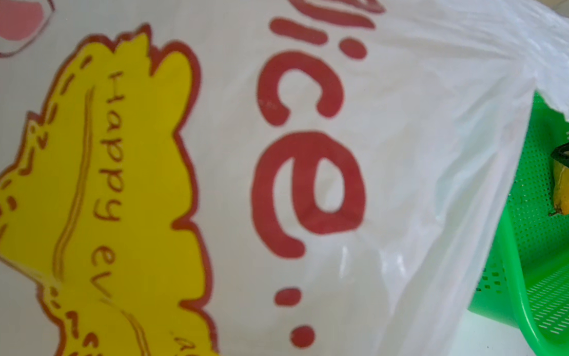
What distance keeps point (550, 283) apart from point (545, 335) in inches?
4.99

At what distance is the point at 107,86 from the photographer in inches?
4.95

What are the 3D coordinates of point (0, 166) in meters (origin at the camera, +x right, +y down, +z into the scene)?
(-0.095, -0.002, 0.141)

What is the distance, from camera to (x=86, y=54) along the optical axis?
13.2 centimetres

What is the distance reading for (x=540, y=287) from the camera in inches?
13.58

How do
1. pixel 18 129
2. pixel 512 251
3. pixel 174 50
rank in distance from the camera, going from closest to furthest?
pixel 174 50, pixel 18 129, pixel 512 251

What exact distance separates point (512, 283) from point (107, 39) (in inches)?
11.80

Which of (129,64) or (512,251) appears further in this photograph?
(512,251)

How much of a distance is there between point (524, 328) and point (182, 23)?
1.013 ft

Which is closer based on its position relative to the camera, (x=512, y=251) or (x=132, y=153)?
(x=132, y=153)

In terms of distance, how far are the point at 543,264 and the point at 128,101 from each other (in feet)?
1.598

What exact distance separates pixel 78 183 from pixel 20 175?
2.5cm

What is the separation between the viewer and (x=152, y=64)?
0.387ft

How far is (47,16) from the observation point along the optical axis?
141 mm

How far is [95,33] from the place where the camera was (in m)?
0.132

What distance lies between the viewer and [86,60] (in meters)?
0.131

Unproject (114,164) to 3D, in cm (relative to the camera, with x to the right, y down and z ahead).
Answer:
(-5.1, -0.3, 12.2)

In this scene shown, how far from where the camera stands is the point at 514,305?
0.252 meters

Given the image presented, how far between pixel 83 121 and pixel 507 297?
0.305 meters

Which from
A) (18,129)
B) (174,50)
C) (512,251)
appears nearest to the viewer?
(174,50)

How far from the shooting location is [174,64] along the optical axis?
113 mm

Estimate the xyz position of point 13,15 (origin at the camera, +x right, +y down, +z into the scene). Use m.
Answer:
(-0.089, -0.050, 0.146)
